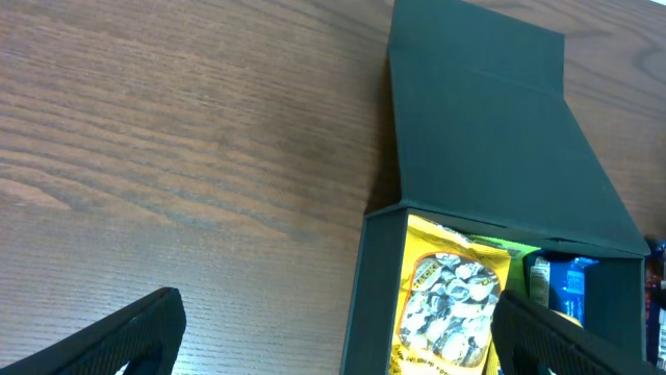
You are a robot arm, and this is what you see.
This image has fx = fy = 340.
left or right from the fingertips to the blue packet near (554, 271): right
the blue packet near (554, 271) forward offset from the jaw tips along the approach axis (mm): 149
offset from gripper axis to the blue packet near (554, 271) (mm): right: 182, down: 112
